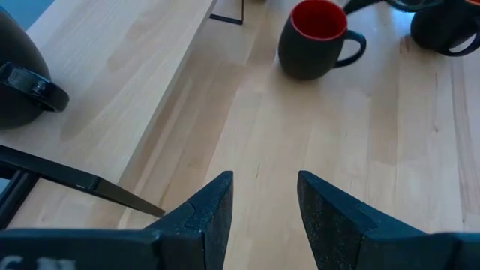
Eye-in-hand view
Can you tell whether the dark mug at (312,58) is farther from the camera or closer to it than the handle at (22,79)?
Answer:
Farther.
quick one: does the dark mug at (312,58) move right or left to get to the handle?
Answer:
Left.
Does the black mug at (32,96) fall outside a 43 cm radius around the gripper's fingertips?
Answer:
No.
